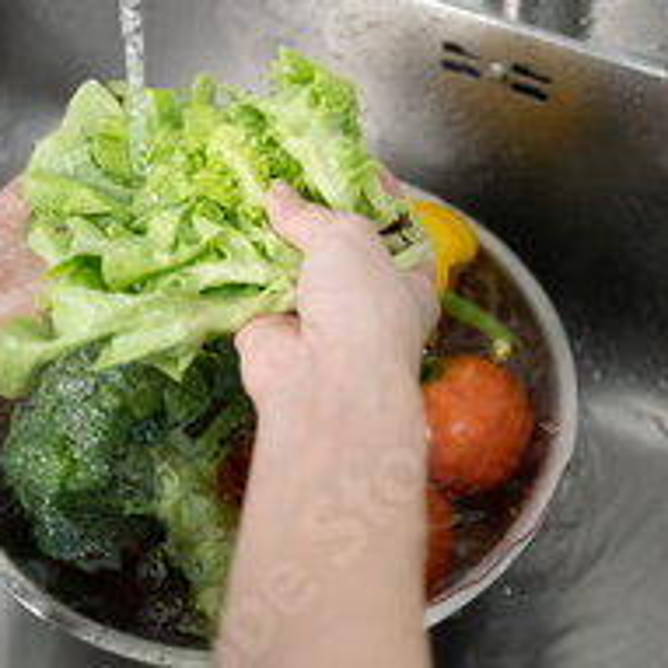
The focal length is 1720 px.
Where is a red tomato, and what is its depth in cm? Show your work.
Location: (473, 424)
Edge pixels: (470, 354), (477, 491)
Size in pixels = sqrt((477 - 470)^2 + (491 - 354)^2) = 137 px
True size ≈ 7.0 cm
Distance from the camera = focal length * true size / size in pixels = 1720 * 7.0 / 137 = 87.9 cm
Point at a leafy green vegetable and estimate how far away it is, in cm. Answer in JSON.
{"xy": [183, 218], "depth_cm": 78.4}
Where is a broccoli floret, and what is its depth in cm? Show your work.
Location: (134, 466)
Edge pixels: (40, 386), (229, 550)
Size in pixels = sqrt((229 - 40)^2 + (550 - 386)^2) = 250 px
True size ≈ 12.1 cm
Distance from the camera = focal length * true size / size in pixels = 1720 * 12.1 / 250 = 83.2 cm
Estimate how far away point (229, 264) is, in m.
0.766
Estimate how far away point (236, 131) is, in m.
0.790
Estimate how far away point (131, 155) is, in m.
0.844
